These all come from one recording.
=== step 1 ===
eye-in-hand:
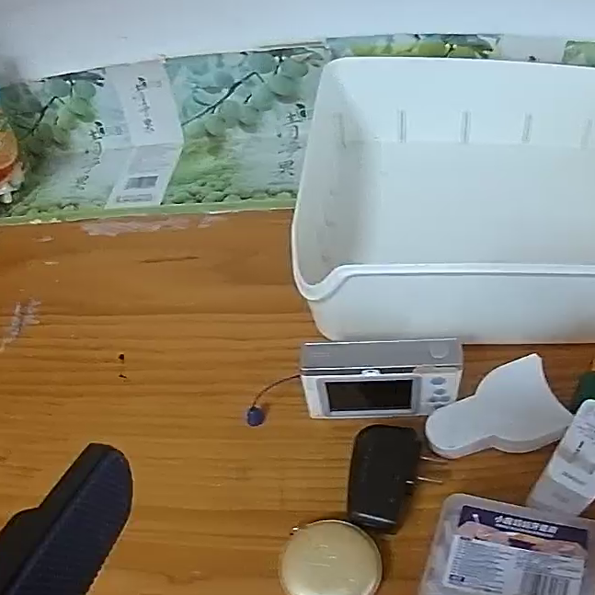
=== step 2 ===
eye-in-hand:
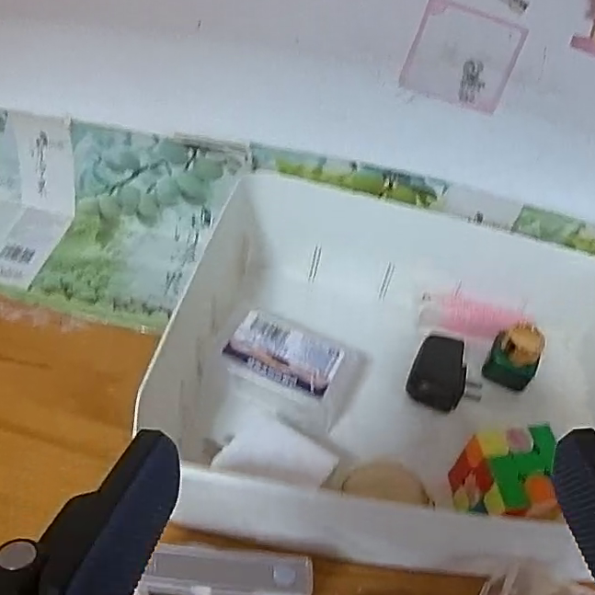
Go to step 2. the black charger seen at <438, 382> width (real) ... 39 mm
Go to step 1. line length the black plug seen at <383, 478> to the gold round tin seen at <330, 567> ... 56 mm
